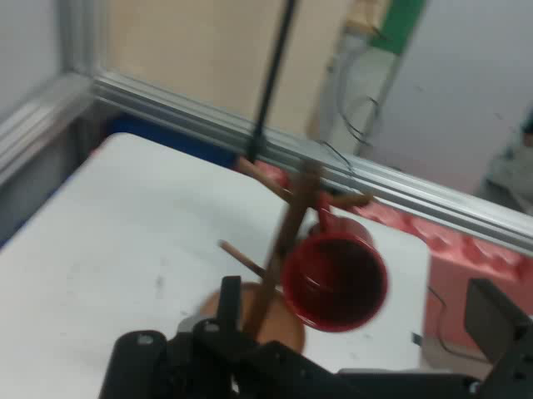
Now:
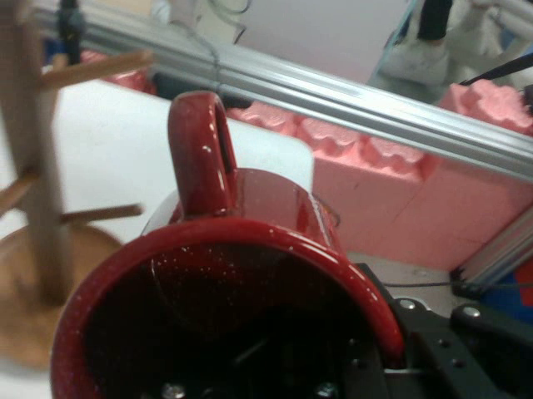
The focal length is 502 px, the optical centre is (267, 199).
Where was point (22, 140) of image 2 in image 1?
[285, 230]
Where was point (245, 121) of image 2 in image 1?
[365, 217]
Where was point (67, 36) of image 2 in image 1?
[250, 152]
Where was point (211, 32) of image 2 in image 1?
[341, 146]
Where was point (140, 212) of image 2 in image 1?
hidden
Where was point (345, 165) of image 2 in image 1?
[448, 260]
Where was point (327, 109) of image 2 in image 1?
[437, 212]
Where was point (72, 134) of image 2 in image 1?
[254, 221]
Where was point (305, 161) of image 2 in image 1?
[421, 254]
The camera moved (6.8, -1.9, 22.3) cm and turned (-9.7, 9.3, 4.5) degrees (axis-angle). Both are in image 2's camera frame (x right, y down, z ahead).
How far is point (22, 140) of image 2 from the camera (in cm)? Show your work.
In image 1: (285, 230)
Lens distortion: small
With the camera's turn undone = (285, 230) rotated by (9.7, -9.3, -4.5) degrees = (202, 146)
Disparity in x = 202 - 22 = 180 px
Pixels from centre = 202 - 267 = -65 px
Depth = (focal length * move right - pixels from centre * move ahead) / disparity = (502 * 6.8 - (-65) * 22.3) / 180 = (3413.6 - (-1449.5)) / 180 = 4863.1 / 180 = 27.0 cm
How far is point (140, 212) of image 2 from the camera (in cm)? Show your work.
In image 1: hidden, so can't triangulate
Depth: about 34.3 cm
